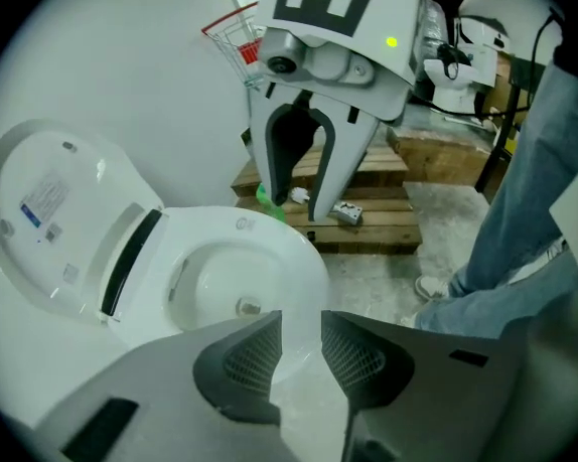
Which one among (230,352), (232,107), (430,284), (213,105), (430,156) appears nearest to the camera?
(230,352)

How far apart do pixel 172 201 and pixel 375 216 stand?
0.879 metres

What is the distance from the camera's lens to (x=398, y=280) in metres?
0.515

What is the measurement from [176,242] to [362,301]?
25.23 inches

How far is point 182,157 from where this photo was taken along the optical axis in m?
0.604

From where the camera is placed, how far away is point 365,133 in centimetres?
7.6

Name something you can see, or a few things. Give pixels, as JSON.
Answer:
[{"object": "bowl", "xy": [214, 284]}]

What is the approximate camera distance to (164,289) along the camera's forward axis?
297 millimetres

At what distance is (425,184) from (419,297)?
72.0cm

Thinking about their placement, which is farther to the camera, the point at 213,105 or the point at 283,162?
the point at 213,105

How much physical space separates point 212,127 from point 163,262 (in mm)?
807

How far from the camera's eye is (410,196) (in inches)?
28.33

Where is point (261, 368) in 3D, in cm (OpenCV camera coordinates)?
(-2.0, 8.9, 7.8)

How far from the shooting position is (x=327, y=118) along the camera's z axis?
84 mm

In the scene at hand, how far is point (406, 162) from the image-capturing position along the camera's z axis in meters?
0.701

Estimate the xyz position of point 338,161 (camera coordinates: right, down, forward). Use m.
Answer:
(0.033, -0.048, 0.096)

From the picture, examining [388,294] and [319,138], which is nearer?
[388,294]

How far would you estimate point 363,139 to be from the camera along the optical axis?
0.078 metres
